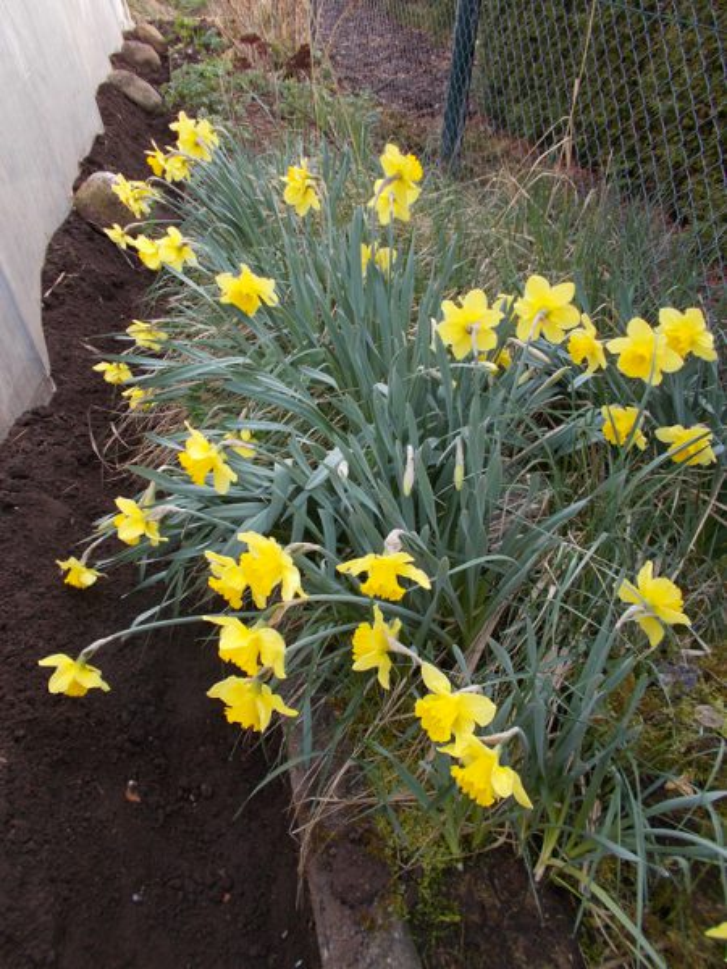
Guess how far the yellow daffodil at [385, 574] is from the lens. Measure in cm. Roughly 82.5 cm
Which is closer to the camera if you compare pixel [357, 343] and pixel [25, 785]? Pixel [25, 785]
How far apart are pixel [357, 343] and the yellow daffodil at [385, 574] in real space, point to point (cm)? Roughly 47.5 cm
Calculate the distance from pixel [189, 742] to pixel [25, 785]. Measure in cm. Roughly 19.8 cm
